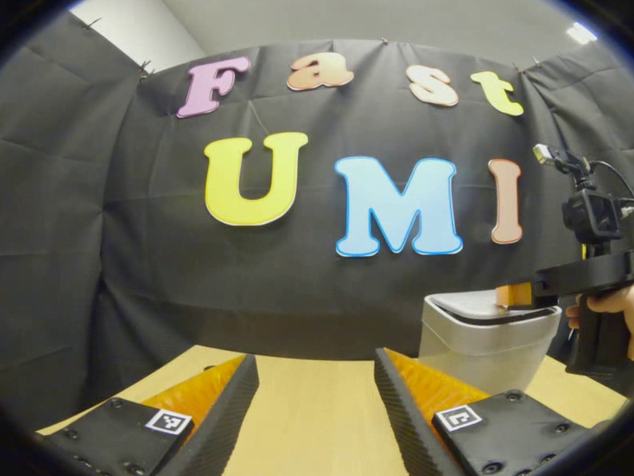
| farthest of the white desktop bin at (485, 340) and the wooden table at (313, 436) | the wooden table |
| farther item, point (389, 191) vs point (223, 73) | point (223, 73) |
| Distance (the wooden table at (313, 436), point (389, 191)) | 743 mm |
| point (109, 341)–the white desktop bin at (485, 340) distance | 1298 mm |
